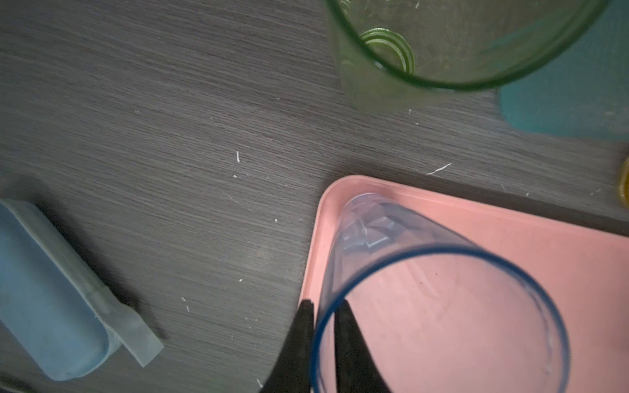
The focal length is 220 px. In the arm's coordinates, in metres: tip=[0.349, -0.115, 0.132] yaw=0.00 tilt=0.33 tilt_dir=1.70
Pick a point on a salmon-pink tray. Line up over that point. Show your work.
Salmon-pink tray: at (575, 258)
Going straight down, the gripper lands at: (325, 226)
Error right in the image ≈ 0.236 m
Error up in the image ≈ -0.028 m
Image right, in the arm's axes = (cos(yaw), sin(yaw)) = (cos(0.00), sin(0.00)) = (1.000, 0.000)
Image up, in the arm's axes = (-sin(yaw), cos(yaw)) = (0.000, 1.000)
Move = error right × image right + error up × image up = 0.236 × (1.000, 0.000) + (-0.028) × (0.000, 1.000) = (0.236, -0.028) m
Goal = tip + move = (0.349, -0.115) + (0.236, -0.028) = (0.585, -0.143) m
Length of the move = √(0.236² + (-0.028)²) = 0.238 m
Lined up to begin with (within 0.02 m)? 0.238 ≥ 0.02, so no
